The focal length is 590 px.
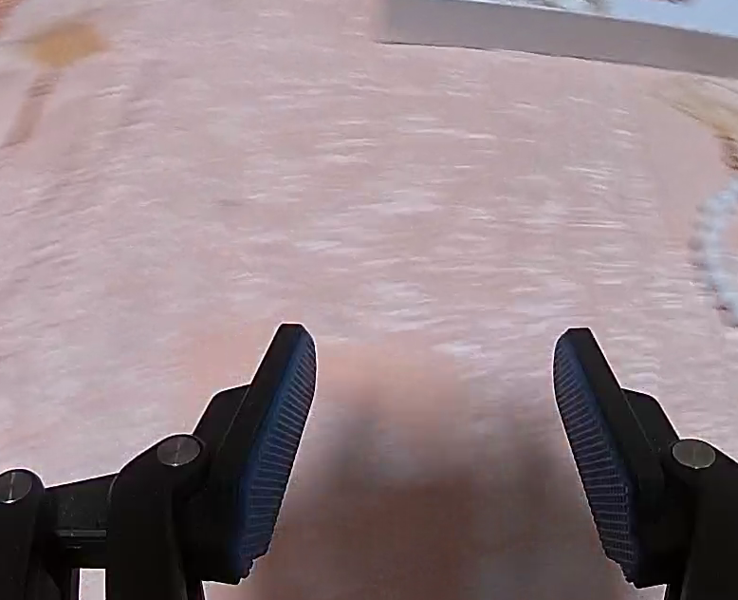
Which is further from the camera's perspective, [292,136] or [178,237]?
[292,136]

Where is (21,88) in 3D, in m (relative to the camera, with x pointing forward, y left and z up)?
(0.296, 0.217, 0.118)

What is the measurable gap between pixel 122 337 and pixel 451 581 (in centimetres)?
14.7

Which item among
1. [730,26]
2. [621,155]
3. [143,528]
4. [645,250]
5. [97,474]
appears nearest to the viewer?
[143,528]

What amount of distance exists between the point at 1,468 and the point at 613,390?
0.701 ft

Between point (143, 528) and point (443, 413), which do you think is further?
point (443, 413)

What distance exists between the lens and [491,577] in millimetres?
167

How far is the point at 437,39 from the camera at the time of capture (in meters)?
0.28

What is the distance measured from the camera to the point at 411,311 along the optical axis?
8.40 inches

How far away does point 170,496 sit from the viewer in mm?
75

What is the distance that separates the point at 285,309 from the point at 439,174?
0.285ft

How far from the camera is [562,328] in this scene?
205mm

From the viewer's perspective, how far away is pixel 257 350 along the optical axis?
21.0 cm

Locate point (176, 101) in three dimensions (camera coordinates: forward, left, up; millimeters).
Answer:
(276, 100, 98)

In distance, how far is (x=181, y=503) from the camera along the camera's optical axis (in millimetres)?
76

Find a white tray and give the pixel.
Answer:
[639, 39]

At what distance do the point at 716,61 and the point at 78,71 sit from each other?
36.6 centimetres

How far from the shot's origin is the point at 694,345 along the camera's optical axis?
19.6 cm
